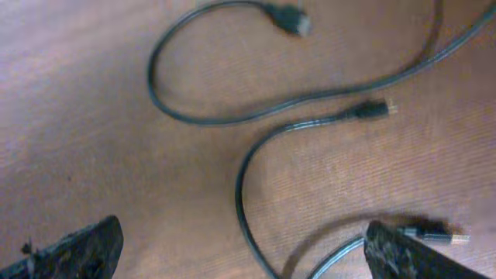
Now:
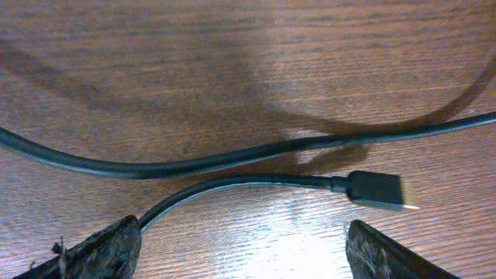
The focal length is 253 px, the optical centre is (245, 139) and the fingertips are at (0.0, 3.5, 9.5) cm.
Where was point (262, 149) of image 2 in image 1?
[290, 102]
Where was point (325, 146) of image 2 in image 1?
[335, 96]
